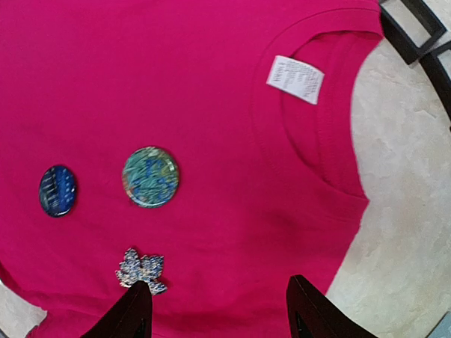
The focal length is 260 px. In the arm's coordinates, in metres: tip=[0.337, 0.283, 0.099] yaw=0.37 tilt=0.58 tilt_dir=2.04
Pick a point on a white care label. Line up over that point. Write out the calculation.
White care label: at (294, 76)
Spot straight below the gripper: (223, 250)
Offset right in the image ≈ 0.055 m
Offset up in the image ≈ 0.120 m
Image right, in the arm's axes = (cos(yaw), sin(yaw)) = (cos(0.37), sin(0.37)) = (0.932, 0.362)
Image up, in the arm's axes = (-sin(yaw), cos(yaw)) = (-0.362, 0.932)
Move = offset right × image right + offset up × image up = 0.055 × (0.932, 0.362) + 0.120 × (-0.362, 0.932) = (0.008, 0.132) m
Goal = tip + move = (0.337, 0.283) + (0.008, 0.132) = (0.345, 0.415) m
Distance to move = √(0.008² + 0.132²) = 0.132 m
Lined up already (within 0.02 m)? 0.132 ≥ 0.02, so no
